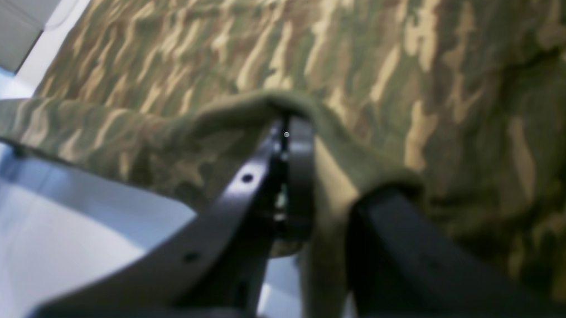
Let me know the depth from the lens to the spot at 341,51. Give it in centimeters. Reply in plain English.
It's roughly 27.0 centimeters from the lens.
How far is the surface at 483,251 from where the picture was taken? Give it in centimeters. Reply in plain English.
About 17.4 centimeters from the camera.
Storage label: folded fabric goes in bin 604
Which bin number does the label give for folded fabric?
Folded fabric goes in bin 604.
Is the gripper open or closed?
The gripper looks mostly closed, with a fold of cloth between its black fingers.
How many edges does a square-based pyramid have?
Eight edges
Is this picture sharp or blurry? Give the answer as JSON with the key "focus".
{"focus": "blurry"}
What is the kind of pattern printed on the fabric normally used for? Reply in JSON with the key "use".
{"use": "helping the wearer blend in with natural surroundings"}
